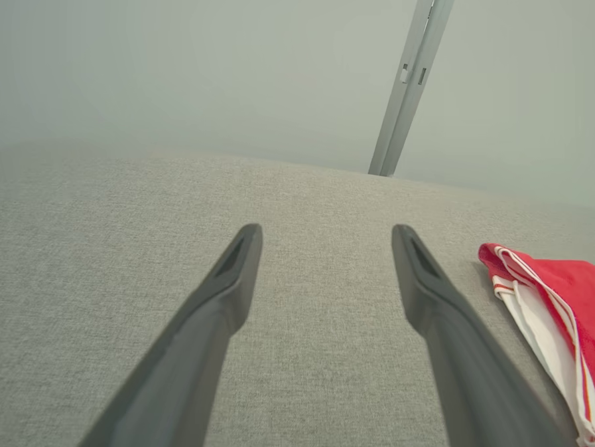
Estimate, in the real 3D scene, the distance from the surface at [336, 206] to the surface at [255, 152].
A: 443 millimetres
B: 704 millimetres

A

Quick sanity check: the surface at [406, 388] more than 400 millimetres out from the camera?
A: No
B: Yes

A

Which is the closer of the two, the surface at [219, 229] or the surface at [561, 54]?
A: the surface at [219, 229]
B: the surface at [561, 54]

A

Who's farther from the camera here, the surface at [199, 75] or the surface at [499, 175]?
A: the surface at [499, 175]
B: the surface at [199, 75]

A

Is the surface at [336, 206] further away from the camera than the surface at [255, 152]?
A: Yes
B: No

B

what's the real distance the surface at [406, 388] to the surface at [561, 54]
A: 171 millimetres
B: 795 millimetres
C: 1714 millimetres
D: 369 millimetres

B

